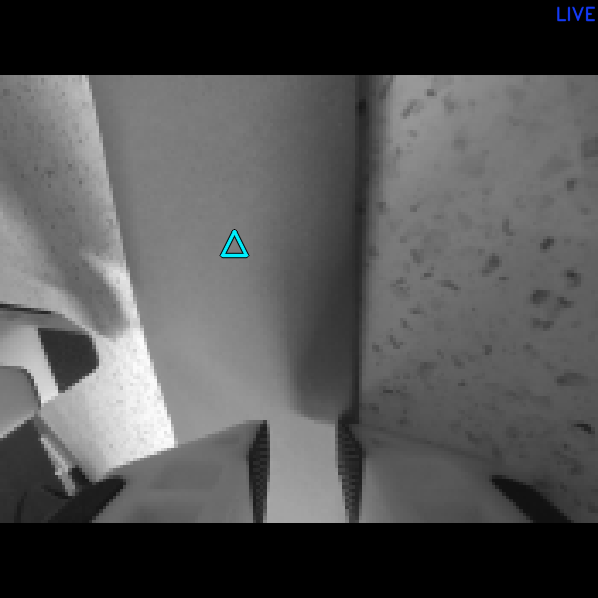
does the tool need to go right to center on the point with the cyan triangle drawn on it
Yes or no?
no
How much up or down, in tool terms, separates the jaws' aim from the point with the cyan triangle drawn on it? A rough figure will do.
up: 45 millimeters
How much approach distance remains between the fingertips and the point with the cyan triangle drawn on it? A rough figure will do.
22 millimeters
